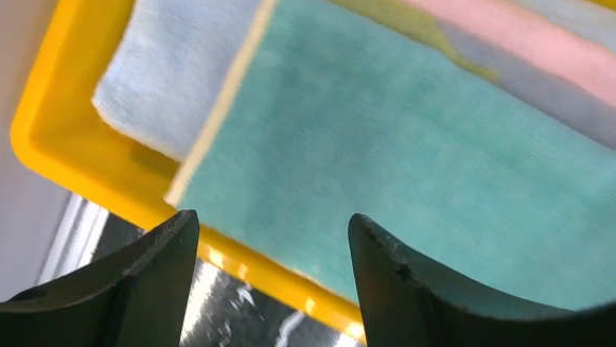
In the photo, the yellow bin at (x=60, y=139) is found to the left of the gripper.
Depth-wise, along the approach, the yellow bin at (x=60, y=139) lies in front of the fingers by 8.1 centimetres.
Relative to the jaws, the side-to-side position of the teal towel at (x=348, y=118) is 3.5 centimetres right.
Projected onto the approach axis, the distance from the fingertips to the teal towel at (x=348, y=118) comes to 6.5 centimetres.
